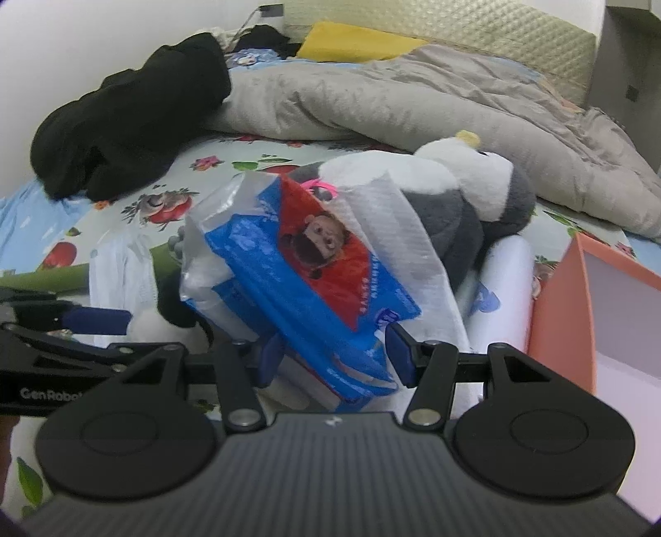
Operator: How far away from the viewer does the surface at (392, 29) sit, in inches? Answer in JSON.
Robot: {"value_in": 52.2}
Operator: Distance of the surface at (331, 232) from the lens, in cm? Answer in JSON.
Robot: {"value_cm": 18.6}
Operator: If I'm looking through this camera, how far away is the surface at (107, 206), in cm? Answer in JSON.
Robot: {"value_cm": 38.7}
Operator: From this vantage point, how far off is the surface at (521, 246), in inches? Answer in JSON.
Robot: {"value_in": 11.1}
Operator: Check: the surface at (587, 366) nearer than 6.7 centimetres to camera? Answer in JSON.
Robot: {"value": false}
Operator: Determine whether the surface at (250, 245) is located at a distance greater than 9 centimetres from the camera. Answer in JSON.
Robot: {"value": true}
